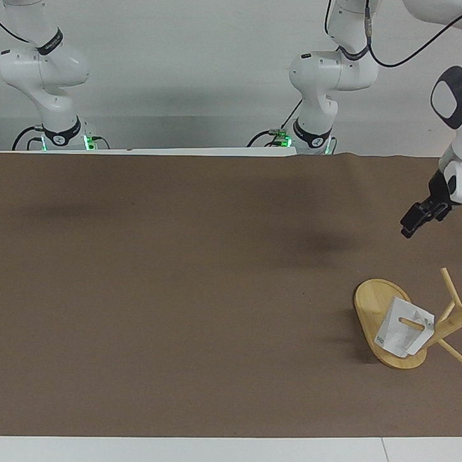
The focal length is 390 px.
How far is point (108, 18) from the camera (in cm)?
149.4
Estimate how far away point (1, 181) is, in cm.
116.8
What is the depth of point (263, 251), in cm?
104.1
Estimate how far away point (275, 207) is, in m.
1.133
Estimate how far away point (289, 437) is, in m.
0.783
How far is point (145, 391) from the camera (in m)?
0.831
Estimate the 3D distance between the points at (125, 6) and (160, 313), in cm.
117.1
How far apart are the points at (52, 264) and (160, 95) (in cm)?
106.5
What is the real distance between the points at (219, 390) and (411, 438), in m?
0.389
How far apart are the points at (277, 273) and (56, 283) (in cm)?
55.4
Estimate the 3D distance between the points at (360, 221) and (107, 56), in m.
1.180
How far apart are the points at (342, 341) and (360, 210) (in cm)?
40.5
